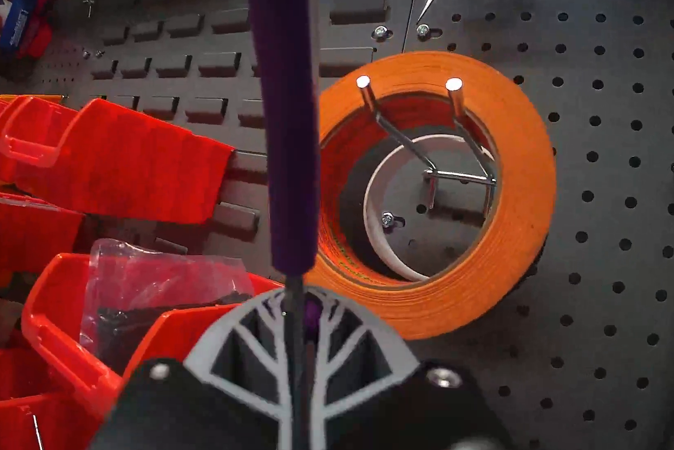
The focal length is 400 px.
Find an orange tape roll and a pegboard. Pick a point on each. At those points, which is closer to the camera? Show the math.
Orange tape roll: at (439, 304), depth ~ 13.9 cm
Pegboard: at (581, 5), depth ~ 25.0 cm
Comparison: 13.9 < 25.0
Closer to the camera: orange tape roll
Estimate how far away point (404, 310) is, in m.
0.145
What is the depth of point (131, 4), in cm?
53.1
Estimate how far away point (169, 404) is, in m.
0.069
